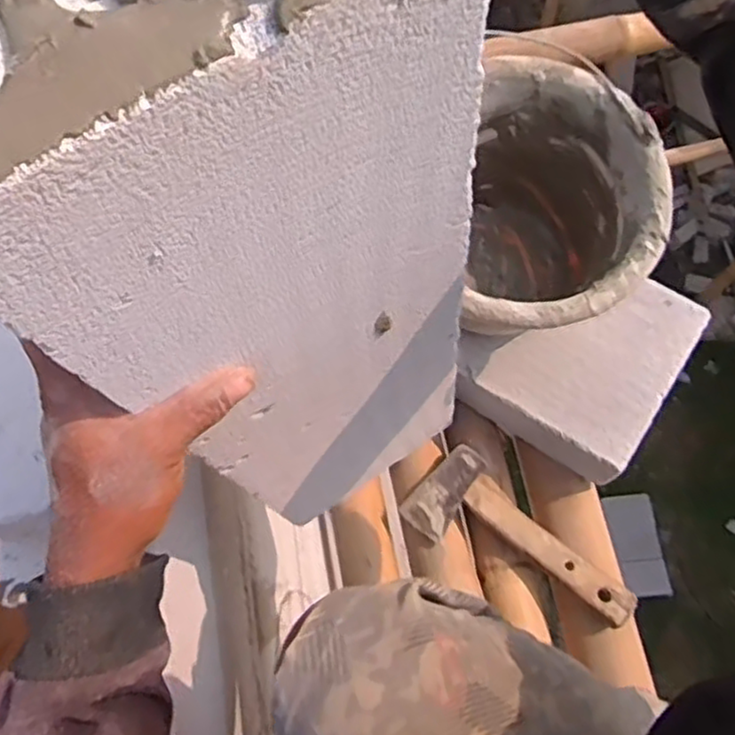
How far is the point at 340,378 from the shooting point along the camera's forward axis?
18.38 inches

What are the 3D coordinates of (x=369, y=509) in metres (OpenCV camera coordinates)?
(0.002, 0.151, 0.754)

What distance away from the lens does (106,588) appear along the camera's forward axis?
32.7cm

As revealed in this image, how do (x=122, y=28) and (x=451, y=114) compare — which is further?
(x=451, y=114)

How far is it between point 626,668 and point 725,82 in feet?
1.884

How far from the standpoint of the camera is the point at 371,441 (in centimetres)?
62.7

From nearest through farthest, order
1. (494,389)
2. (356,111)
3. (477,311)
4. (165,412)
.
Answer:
(356,111)
(165,412)
(477,311)
(494,389)

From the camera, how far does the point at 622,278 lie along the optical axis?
0.568 m

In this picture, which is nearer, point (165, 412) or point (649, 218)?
point (165, 412)

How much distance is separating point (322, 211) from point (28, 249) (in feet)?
0.386

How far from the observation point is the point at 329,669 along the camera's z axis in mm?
329

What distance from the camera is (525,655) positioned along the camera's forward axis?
0.375 meters

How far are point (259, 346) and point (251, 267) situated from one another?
0.064m

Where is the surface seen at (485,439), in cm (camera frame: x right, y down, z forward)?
(12.8, 7.9, 77.2)

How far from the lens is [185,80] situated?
0.198m

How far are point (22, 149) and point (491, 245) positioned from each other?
24.01 inches

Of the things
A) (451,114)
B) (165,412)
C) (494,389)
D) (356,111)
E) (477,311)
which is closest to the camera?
(356,111)

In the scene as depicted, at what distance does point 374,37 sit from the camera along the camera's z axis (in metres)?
0.226

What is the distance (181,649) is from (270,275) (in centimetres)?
50.5

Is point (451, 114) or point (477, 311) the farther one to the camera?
point (477, 311)

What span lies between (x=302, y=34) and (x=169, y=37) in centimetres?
3.8

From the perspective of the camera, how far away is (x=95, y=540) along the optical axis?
32.5 cm

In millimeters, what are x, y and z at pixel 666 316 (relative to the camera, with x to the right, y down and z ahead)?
(306, -52, 727)
